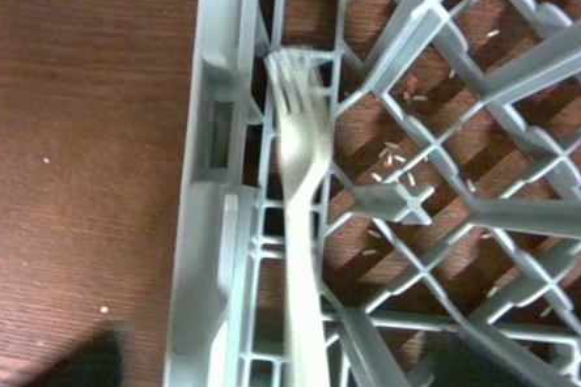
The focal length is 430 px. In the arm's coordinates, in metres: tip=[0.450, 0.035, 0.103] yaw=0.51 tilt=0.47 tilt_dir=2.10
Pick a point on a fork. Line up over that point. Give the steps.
Fork: pixel (305, 130)
Spot straight below the gripper: (280, 279)
Error right in the image ≈ 0.010 m
Error up in the image ≈ 0.063 m
Image right, in the arm's axes = (cos(yaw), sin(yaw)) = (cos(0.51), sin(0.51)) = (0.873, 0.488)
Image up, in the arm's axes = (-sin(yaw), cos(yaw)) = (-0.488, 0.873)
Move = error right * image right + error up * image up = 0.010 * (0.873, 0.488) + 0.063 * (-0.488, 0.873) = (-0.022, 0.060) m
New position = tip + move = (0.450, 0.035) + (-0.022, 0.060) = (0.428, 0.095) m
Length of the move = sqrt((-0.022)^2 + 0.060^2) = 0.064 m
Already lined up (within 0.02 m)? 0.064 >= 0.02, so no
